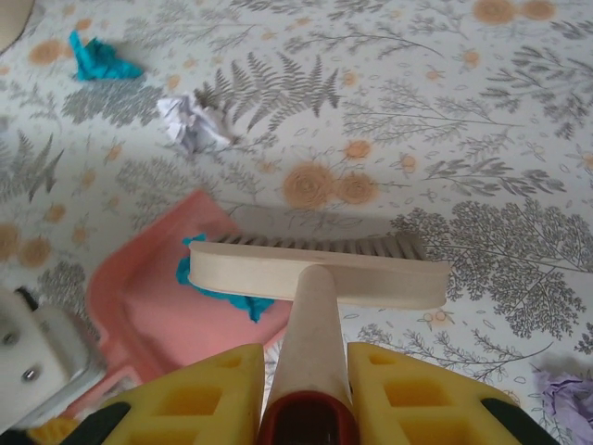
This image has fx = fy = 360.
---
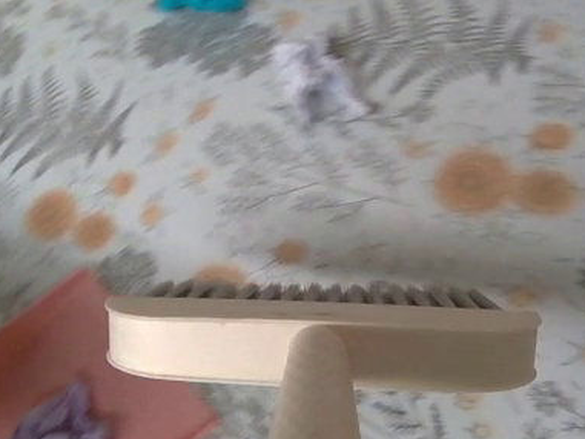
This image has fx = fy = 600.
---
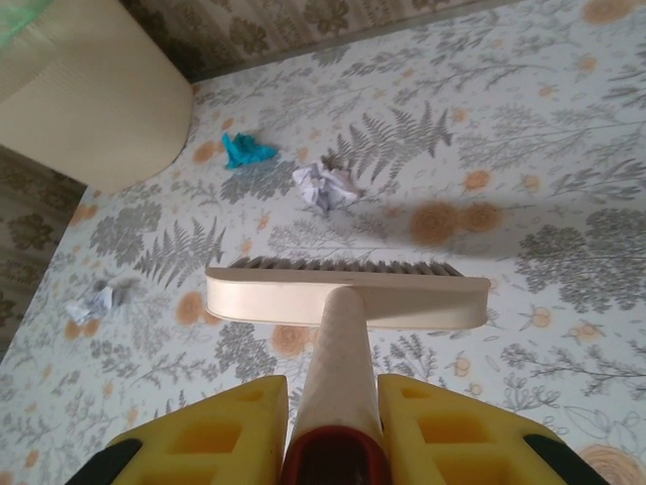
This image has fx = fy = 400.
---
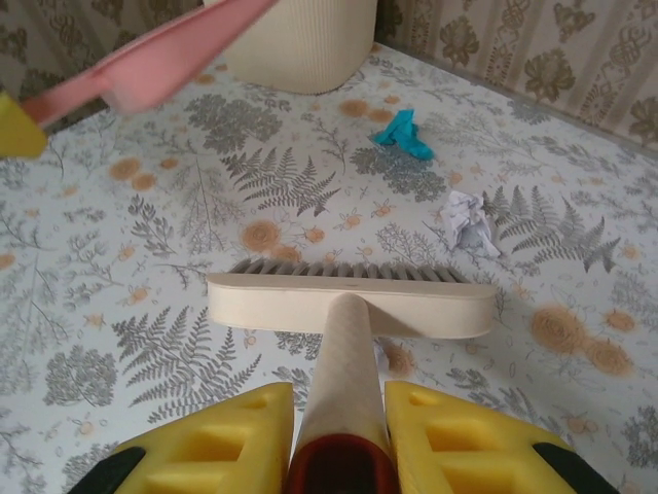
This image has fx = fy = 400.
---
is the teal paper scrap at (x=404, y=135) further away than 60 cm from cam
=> No
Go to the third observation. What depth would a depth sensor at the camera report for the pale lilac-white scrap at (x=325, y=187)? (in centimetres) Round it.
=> 41 cm from the camera.
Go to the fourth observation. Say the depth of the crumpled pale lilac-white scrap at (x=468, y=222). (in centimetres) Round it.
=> The crumpled pale lilac-white scrap at (x=468, y=222) sits about 38 cm away.
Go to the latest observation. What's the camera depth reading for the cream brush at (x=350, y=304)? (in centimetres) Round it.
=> Roughly 18 cm from the viewpoint.
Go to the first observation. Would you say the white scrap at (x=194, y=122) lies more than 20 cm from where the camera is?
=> Yes
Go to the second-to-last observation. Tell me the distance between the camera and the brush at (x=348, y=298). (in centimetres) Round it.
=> Close to 18 cm.
